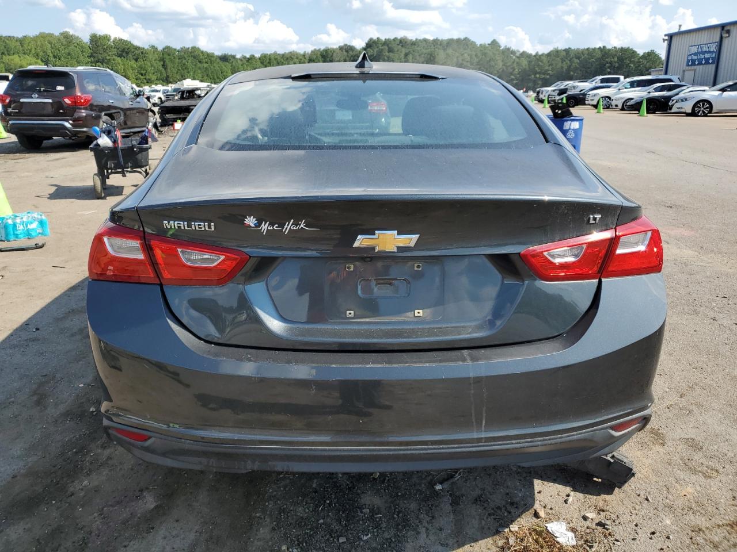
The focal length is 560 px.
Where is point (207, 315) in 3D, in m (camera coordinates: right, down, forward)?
(-0.51, 0.13, 1.78)

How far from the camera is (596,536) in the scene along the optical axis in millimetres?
2150

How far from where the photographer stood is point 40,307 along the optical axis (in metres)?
4.42

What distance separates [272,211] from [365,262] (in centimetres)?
33

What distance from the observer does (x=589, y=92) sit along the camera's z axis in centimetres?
3994

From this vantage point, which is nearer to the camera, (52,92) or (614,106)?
(52,92)

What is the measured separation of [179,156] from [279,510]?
4.85ft

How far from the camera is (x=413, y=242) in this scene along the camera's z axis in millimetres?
1726

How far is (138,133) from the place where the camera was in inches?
520

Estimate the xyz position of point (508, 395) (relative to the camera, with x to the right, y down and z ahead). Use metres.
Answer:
(0.44, 0.37, 1.76)

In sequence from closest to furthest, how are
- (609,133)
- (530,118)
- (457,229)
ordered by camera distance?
(457,229), (530,118), (609,133)

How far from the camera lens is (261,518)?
224 centimetres

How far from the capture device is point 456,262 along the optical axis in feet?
5.82

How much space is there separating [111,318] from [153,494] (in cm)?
96

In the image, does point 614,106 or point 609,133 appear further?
point 614,106

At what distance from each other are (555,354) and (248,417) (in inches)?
38.7

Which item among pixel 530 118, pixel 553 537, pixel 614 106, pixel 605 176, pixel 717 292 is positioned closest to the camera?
pixel 553 537

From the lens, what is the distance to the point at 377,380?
1.73 metres

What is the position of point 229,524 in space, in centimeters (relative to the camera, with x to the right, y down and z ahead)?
(-55, 98, 222)

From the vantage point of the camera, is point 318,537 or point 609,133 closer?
point 318,537

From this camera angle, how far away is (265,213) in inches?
67.2

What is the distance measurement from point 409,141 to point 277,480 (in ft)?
5.16

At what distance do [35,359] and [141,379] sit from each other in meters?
2.25
